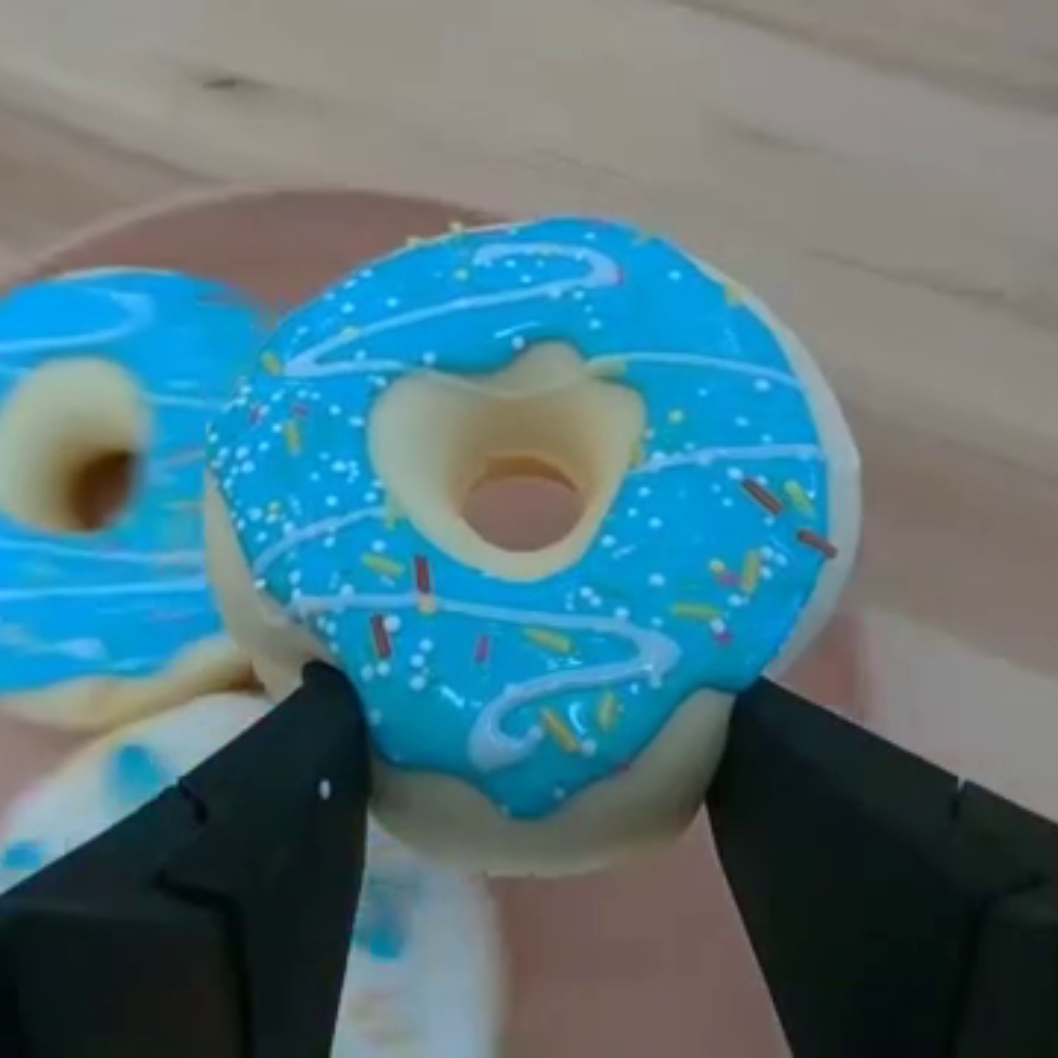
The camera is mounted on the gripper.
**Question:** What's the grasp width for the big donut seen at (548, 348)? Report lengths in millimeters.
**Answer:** ~66 millimeters

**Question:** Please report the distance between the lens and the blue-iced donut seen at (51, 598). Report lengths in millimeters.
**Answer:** ~152 millimeters

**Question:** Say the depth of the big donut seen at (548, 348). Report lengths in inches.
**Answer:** ~4.4 inches

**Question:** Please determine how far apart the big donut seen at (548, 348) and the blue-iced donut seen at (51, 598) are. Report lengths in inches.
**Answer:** ~3.6 inches

